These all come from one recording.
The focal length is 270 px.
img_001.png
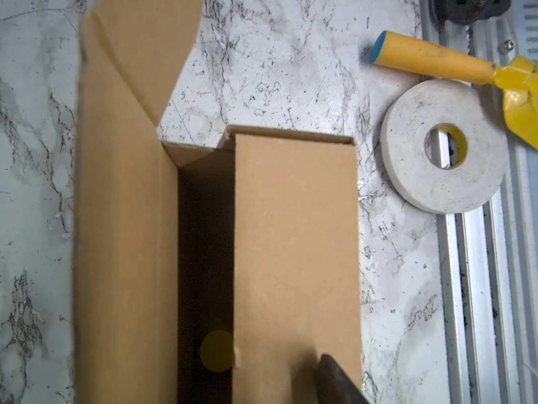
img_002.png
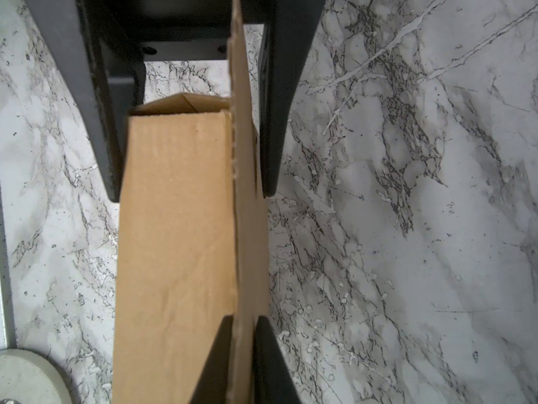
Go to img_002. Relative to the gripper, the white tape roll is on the left.
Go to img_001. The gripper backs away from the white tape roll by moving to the left.
